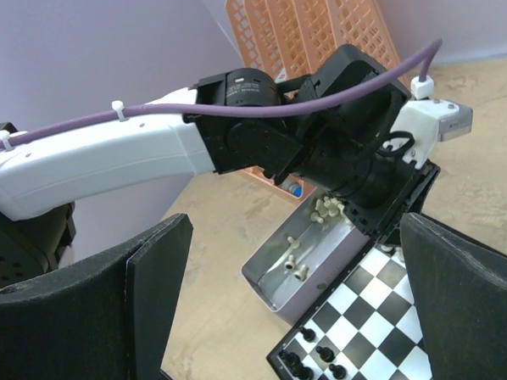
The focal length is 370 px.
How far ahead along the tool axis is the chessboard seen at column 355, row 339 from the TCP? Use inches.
Around 1.8 in
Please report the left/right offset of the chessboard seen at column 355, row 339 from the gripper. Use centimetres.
6.9 cm to the right
